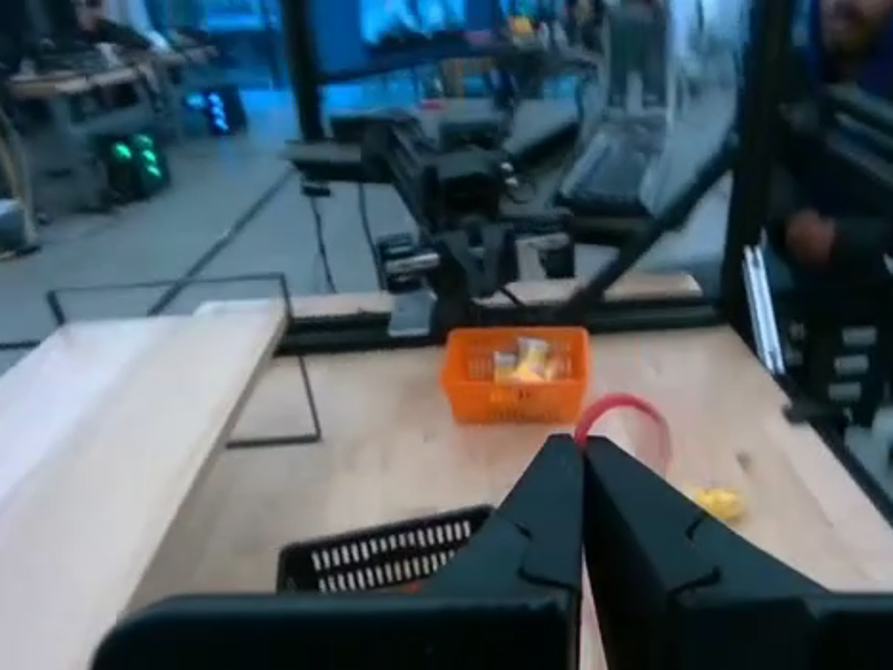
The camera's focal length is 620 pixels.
Q1. So if the black basket @ x=384, y=556 were to go to where the orange basket @ x=485, y=401 is, what's that move in the camera's left/right, up/down and forward/back? I need it in m.
A1. 0.067 meters to the right, 0.101 meters up, 0.173 meters forward

Q2. Is the width of the orange basket @ x=485, y=401 smaller than 0.4 meters? (yes/no)
A2. Yes

